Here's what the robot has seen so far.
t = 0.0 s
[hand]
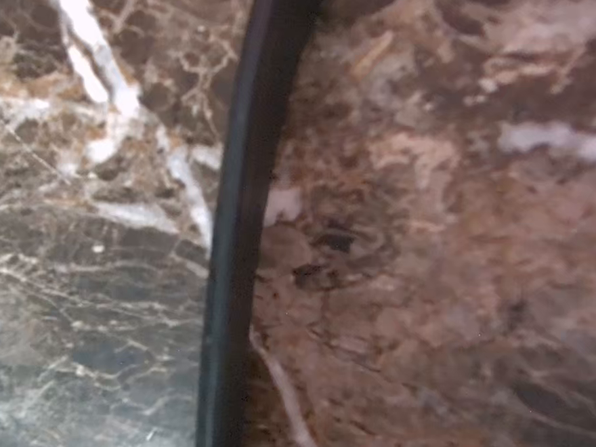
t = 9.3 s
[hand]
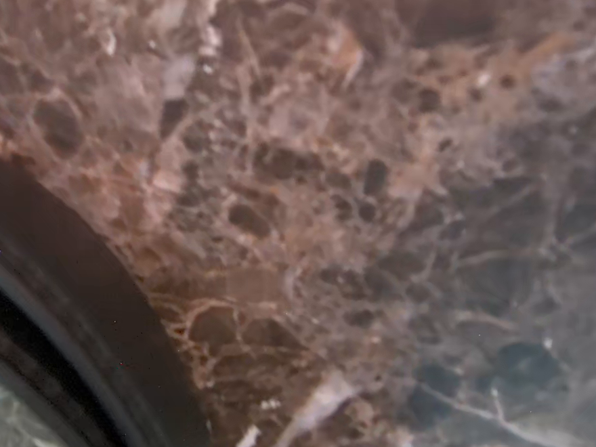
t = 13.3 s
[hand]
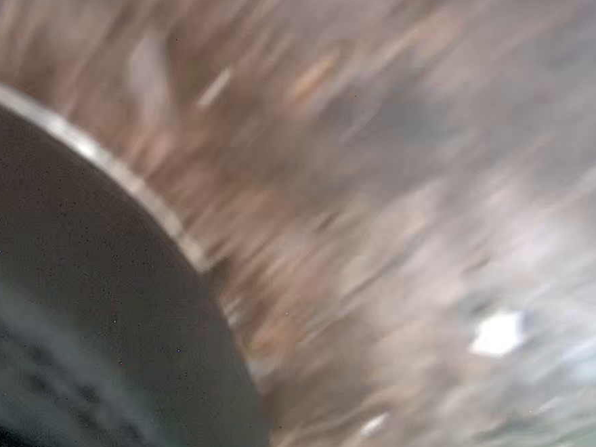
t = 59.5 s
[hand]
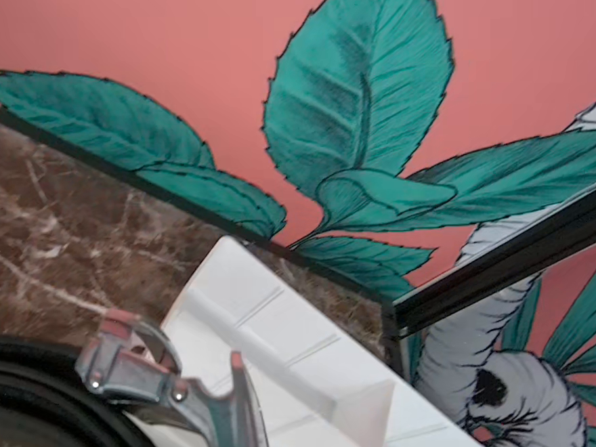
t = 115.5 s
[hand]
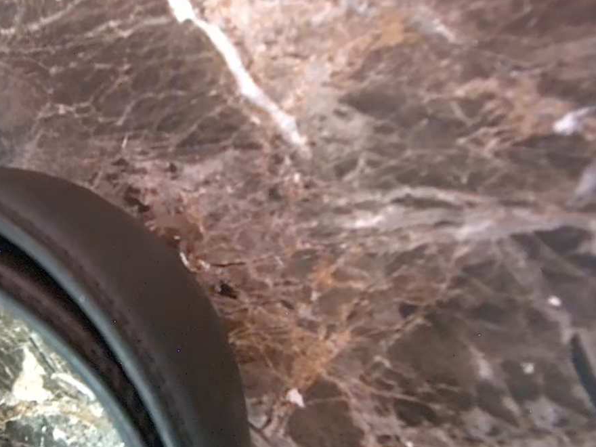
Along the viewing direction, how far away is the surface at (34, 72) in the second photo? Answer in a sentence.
The camera is 3.2 in from the surface at (34, 72) in the second photo.
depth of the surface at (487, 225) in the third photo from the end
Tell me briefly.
Somewhere near 2.7 in.
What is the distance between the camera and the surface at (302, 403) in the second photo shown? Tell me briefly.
Roughly 3.5 in from the viewpoint.
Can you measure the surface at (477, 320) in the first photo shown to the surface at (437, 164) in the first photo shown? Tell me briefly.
Around 1.1 in.
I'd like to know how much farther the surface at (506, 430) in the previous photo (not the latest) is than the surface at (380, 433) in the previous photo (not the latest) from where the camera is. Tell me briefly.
4.6 in farther.
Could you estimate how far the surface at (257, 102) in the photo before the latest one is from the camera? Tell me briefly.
16.7 in.
